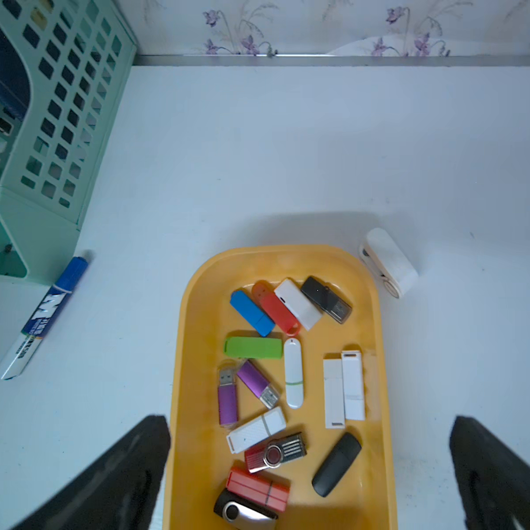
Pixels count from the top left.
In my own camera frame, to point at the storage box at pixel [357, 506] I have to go down.
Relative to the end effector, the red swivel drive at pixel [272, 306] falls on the left.
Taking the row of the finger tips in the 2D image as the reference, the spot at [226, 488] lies below it.
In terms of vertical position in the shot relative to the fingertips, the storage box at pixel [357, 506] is further down.
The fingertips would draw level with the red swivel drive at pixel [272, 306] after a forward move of 7.1 inches.
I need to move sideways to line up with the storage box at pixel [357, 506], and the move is 2.0 inches to the right.
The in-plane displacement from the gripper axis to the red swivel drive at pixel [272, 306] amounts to 1.1 inches to the left and 3.0 inches down.
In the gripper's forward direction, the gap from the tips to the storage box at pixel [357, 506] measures 3.2 inches.
